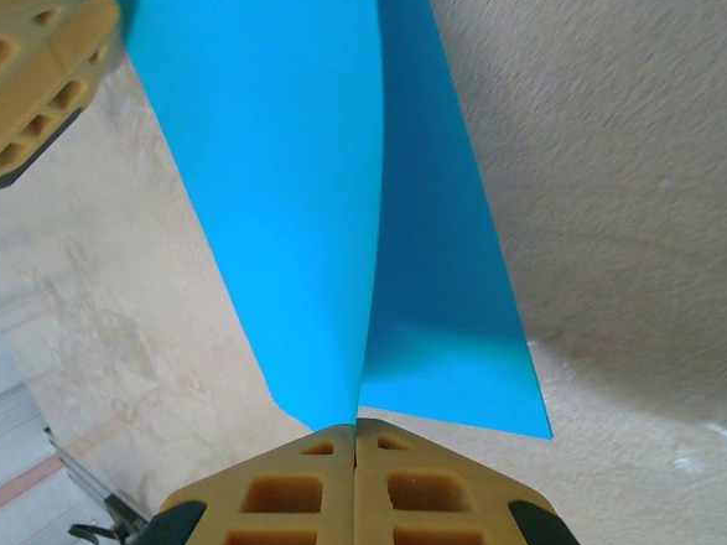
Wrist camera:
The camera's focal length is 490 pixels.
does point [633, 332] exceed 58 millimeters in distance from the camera yes
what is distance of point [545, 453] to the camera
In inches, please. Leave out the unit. 4.2
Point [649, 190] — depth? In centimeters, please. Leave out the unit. 7.3
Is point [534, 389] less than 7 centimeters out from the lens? no
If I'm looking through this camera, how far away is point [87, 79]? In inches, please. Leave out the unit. 5.1
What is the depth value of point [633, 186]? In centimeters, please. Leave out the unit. 7.4
